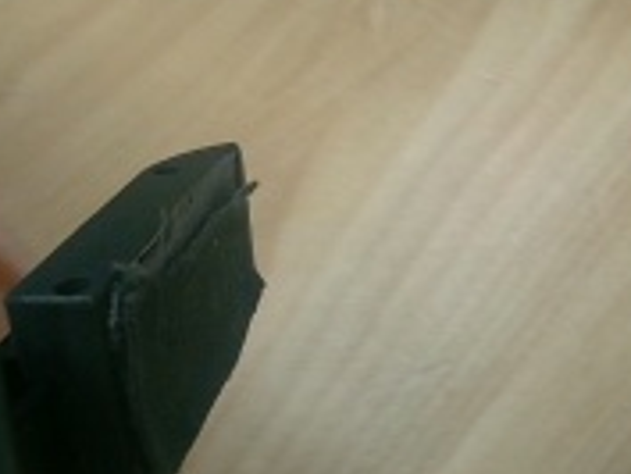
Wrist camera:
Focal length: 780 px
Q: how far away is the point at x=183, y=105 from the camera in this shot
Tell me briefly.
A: Depth: 23.7 centimeters.
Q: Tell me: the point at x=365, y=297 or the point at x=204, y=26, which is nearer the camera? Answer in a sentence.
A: It looks like the point at x=365, y=297 is nearer.
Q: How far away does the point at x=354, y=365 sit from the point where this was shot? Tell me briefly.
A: Looks like 17.9 centimeters.
